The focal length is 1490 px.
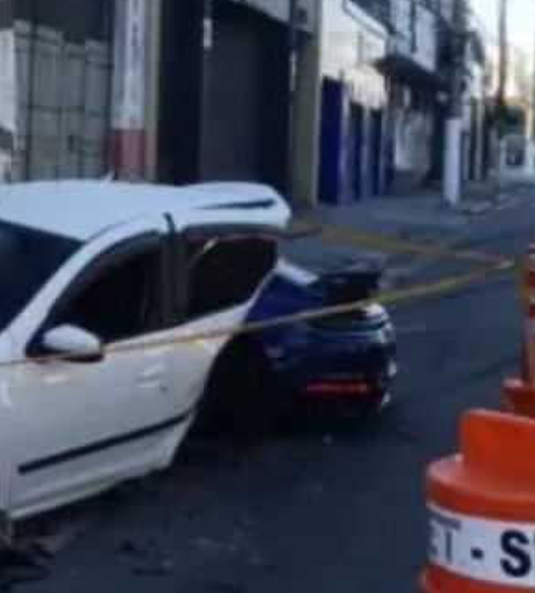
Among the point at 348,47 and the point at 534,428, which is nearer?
the point at 534,428

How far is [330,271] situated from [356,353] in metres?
0.94

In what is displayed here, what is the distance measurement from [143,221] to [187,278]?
1.46ft

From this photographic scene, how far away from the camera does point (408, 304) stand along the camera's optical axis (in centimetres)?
1697

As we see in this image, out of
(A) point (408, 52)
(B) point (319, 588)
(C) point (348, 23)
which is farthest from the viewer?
(A) point (408, 52)

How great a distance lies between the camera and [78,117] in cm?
1868

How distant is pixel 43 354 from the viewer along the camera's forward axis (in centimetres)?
639

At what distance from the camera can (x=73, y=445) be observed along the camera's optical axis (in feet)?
21.8

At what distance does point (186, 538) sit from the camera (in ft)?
22.3

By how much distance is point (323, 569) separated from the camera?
6.37 m

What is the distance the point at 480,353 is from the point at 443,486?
10480 millimetres

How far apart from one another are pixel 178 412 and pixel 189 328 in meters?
0.42

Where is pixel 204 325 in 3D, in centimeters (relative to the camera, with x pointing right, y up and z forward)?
(-33, -15, 770)

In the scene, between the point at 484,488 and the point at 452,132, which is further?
the point at 452,132

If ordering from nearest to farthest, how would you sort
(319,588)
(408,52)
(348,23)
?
(319,588), (348,23), (408,52)

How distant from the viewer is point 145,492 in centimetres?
760

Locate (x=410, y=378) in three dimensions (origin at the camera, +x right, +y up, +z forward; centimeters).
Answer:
(111, -64, 1163)

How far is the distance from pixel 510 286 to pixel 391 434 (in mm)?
10007

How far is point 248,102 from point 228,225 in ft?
73.1

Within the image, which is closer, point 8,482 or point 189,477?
point 8,482

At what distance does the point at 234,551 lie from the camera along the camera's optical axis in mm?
6606

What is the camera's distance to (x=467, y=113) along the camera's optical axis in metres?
68.2

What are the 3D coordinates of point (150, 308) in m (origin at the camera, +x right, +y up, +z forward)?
(-0.57, -0.06, 7.26)
